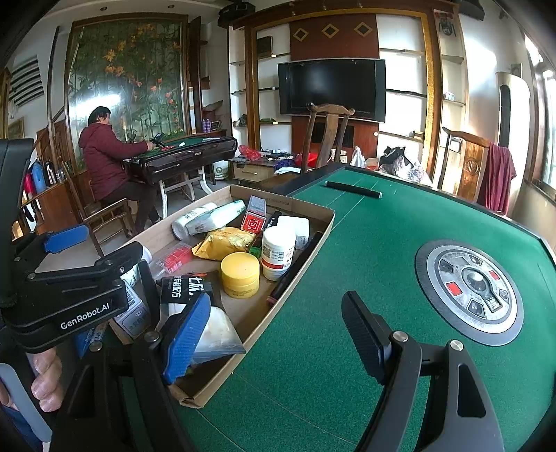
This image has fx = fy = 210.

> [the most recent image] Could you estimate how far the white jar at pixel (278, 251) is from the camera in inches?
Roughly 8.4 inches.
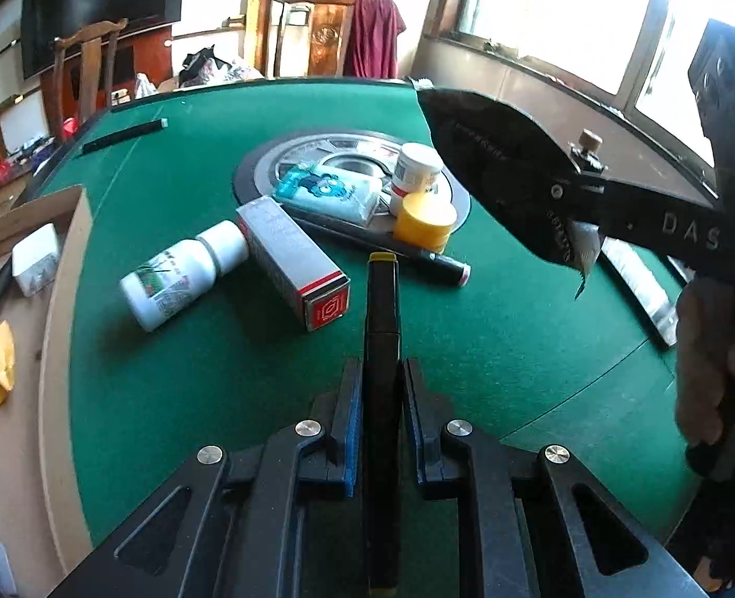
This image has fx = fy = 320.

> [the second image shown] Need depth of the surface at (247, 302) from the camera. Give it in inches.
Roughly 7.1 inches.
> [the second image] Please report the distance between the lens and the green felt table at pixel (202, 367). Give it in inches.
Roughly 5.9 inches.
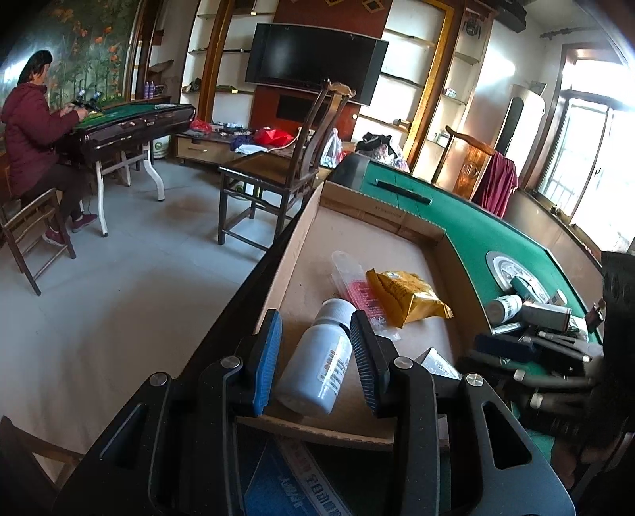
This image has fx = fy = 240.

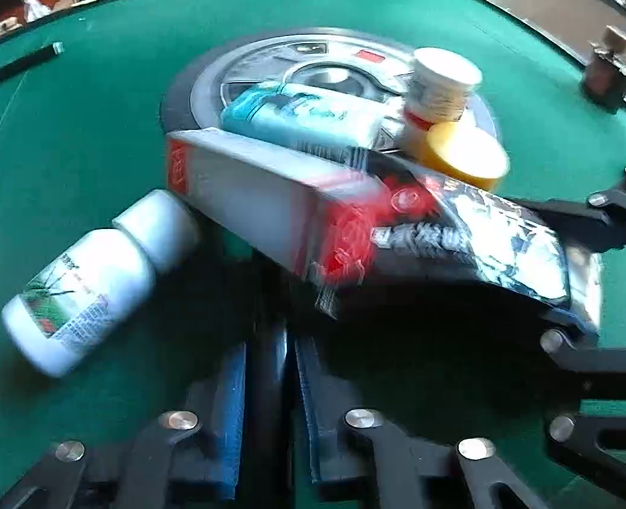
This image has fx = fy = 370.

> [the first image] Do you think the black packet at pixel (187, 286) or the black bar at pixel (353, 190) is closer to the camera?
The black packet.
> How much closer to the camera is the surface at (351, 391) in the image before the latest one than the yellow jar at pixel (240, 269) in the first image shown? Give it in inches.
2.2 inches.
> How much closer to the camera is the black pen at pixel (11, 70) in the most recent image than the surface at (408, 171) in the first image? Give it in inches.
49.4 inches.
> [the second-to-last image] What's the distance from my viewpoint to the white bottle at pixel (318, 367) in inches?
Roughly 4.6 inches.
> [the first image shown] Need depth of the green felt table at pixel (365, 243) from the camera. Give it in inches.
Roughly 12.1 inches.
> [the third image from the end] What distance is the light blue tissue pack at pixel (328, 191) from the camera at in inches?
Roughly 9.0 inches.
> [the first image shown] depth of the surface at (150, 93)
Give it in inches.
Roughly 81.9 inches.
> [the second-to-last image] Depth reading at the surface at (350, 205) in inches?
Roughly 13.4 inches.
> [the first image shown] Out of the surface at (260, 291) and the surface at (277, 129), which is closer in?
The surface at (260, 291).
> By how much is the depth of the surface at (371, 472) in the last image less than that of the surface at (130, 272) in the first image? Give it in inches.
5.3 inches.
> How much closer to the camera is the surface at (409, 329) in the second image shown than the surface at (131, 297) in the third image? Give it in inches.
30.1 inches.
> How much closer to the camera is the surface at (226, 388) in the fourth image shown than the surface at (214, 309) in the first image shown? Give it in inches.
2.6 inches.
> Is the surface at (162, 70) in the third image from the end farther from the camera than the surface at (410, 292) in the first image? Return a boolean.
True
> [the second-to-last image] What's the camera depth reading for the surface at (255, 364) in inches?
Roughly 3.0 inches.
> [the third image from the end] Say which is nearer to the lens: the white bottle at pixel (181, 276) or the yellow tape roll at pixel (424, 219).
The white bottle.
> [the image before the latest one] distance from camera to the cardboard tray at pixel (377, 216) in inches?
Roughly 13.6 inches.
